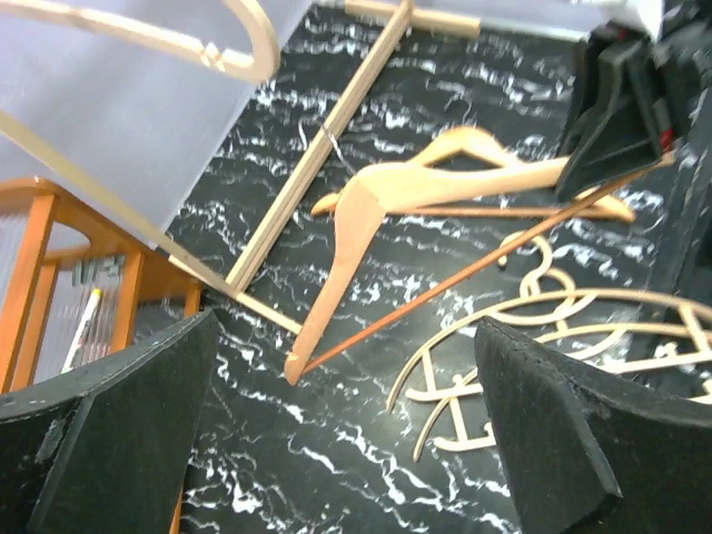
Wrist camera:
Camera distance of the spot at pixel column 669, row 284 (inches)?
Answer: 21.0 in
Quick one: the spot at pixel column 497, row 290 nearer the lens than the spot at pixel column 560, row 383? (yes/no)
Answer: no
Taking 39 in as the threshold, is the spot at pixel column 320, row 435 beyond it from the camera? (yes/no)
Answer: no
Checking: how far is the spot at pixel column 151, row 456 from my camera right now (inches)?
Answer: 4.0 in
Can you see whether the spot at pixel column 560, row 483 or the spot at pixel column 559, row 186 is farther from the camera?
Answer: the spot at pixel column 559, row 186
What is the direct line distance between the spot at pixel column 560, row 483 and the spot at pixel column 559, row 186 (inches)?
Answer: 13.1 in
